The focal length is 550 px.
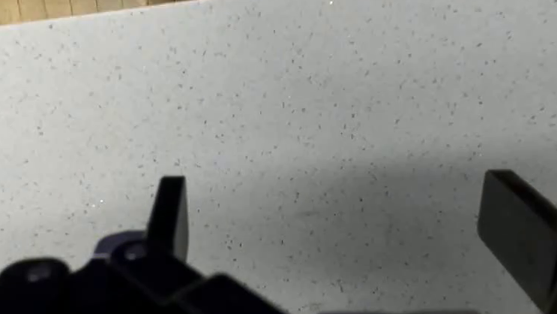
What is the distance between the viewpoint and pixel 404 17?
0.371 meters

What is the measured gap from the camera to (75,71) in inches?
14.21

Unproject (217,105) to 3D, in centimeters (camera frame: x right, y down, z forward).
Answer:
(-4.2, -3.5, 37.4)

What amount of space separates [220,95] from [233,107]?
0.47 inches

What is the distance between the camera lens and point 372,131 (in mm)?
385

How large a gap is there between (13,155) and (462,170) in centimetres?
31.3

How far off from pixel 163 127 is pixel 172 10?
79 millimetres

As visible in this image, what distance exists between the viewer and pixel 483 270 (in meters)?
0.413

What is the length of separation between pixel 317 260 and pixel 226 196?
81mm

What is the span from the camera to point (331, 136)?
0.384m

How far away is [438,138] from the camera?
39.0cm

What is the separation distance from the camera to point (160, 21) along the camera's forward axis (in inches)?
14.12

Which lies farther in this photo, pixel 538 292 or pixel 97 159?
pixel 97 159

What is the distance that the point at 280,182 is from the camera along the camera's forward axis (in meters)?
0.388

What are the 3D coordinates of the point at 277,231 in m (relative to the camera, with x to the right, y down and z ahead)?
(-0.002, 0.053, 0.394)

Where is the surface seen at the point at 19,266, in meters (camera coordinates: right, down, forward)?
(-0.051, 0.021, 0.105)

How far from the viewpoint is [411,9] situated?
0.370 m

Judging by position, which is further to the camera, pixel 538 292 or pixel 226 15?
pixel 226 15

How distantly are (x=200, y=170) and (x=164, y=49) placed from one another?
8.7 centimetres

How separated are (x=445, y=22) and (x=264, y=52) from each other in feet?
0.399
